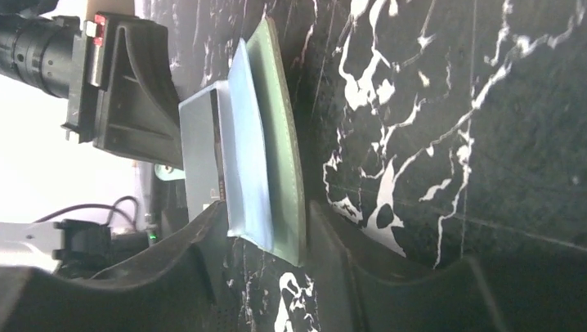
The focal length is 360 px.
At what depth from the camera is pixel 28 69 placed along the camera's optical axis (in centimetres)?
25.4

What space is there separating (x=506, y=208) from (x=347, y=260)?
0.130 feet

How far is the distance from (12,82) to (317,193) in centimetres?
69.2

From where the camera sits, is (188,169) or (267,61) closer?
(267,61)

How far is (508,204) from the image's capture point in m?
0.086

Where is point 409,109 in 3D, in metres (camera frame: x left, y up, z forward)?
(-0.035, 0.017, 0.109)

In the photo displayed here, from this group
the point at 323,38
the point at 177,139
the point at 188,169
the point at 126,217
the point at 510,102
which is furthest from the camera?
the point at 126,217

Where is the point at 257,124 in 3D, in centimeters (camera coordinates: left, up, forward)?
(1.6, 1.8, 15.1)

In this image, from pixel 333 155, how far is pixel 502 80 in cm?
6.9

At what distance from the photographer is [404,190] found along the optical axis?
0.113 metres

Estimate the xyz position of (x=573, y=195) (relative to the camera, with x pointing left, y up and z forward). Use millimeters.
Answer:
(-57, -6, 75)

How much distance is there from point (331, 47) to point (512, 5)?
0.069 meters

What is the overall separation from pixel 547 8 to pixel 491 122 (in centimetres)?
2.6

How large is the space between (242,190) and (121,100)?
0.490 feet

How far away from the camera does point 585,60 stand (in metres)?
0.071

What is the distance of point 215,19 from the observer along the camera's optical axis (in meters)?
0.259

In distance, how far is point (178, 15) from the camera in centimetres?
36.1

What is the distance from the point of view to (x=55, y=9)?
10.51 inches

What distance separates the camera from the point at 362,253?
0.085 metres

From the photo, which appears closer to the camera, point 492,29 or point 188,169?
point 492,29

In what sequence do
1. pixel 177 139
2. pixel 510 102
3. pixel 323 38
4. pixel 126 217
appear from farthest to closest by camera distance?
pixel 126 217
pixel 177 139
pixel 323 38
pixel 510 102

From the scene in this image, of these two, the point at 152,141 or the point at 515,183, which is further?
the point at 152,141

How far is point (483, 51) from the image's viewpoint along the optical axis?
0.089 meters
